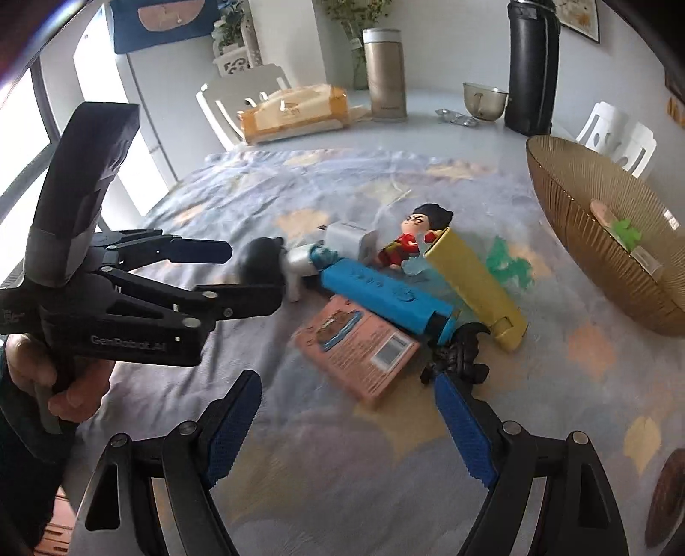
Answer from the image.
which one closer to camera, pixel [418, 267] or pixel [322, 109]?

Should be pixel [418, 267].

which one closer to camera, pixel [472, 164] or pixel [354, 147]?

Should be pixel [472, 164].

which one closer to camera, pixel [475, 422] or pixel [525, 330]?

Should be pixel [475, 422].

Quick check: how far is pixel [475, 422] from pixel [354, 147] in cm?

Approximately 36.3 cm.

